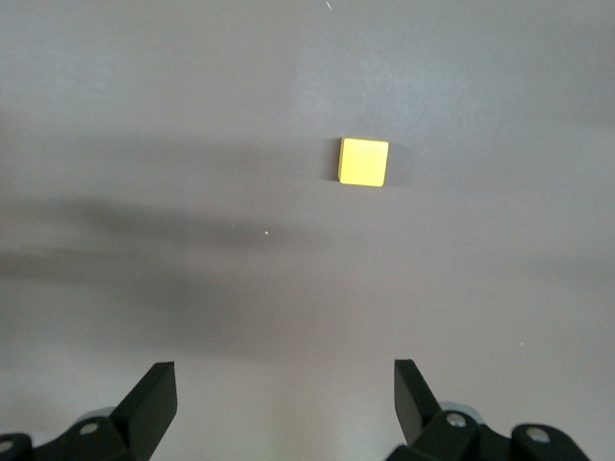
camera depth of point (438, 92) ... 42.5 cm
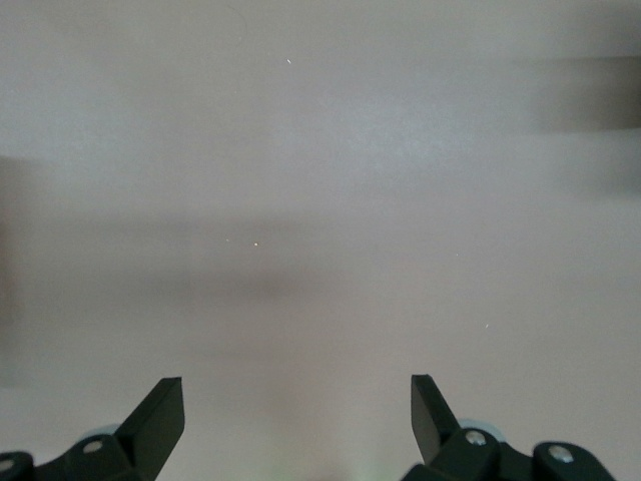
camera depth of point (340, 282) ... 61.2 cm
